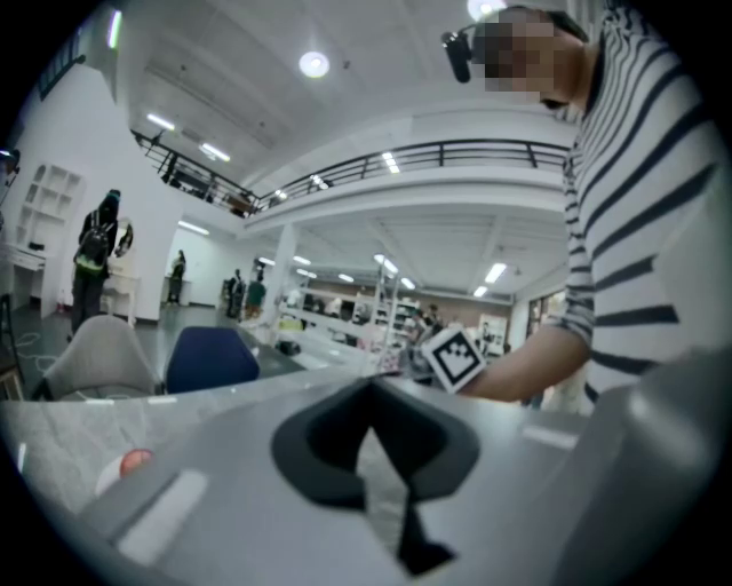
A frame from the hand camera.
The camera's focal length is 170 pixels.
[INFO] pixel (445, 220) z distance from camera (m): 2.48
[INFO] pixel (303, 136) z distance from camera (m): 3.86
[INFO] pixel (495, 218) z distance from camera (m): 1.79
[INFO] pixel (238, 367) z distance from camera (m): 0.66
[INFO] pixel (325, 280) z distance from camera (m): 8.06
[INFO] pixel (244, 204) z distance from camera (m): 4.16
